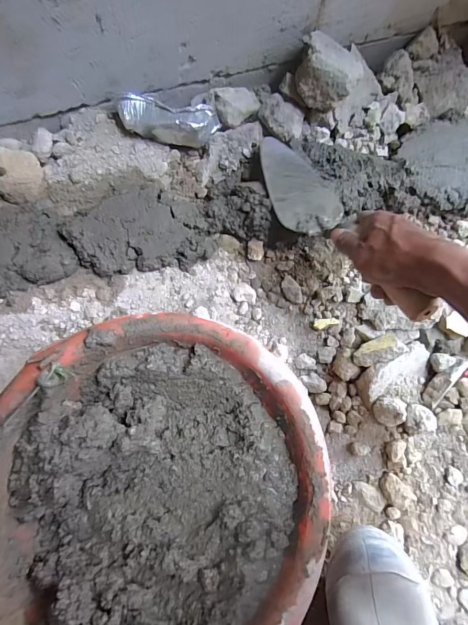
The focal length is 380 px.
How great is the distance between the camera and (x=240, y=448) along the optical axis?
1.107ft

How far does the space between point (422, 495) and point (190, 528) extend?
317 millimetres

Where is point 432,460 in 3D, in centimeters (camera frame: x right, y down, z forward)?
(25.5, 19.0, 48.8)

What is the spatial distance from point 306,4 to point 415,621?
2.419ft

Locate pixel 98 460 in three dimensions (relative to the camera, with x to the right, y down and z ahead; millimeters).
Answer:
(-122, 133, 342)

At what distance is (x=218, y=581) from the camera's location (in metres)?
0.293

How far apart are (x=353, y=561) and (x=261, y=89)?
648 millimetres

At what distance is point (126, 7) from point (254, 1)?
0.154m

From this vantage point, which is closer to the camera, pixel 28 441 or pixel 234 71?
pixel 28 441

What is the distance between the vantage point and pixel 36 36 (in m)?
0.428

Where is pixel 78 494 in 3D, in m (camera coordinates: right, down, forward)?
(-0.146, 0.171, 0.356)

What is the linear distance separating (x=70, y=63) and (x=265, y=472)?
1.719 feet

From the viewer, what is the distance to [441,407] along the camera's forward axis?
0.498 metres

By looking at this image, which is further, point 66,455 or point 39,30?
point 39,30

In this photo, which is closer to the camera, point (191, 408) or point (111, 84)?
point (191, 408)

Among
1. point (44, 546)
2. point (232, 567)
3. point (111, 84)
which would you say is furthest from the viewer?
point (111, 84)

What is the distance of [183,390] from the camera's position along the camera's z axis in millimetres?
359

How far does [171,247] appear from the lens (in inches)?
19.78

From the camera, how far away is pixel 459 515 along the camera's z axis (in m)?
0.464

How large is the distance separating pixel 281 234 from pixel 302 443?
286 millimetres

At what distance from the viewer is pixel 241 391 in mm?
351

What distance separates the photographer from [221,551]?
309 millimetres

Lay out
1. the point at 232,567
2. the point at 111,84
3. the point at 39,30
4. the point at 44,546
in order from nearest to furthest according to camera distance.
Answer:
the point at 232,567, the point at 44,546, the point at 39,30, the point at 111,84
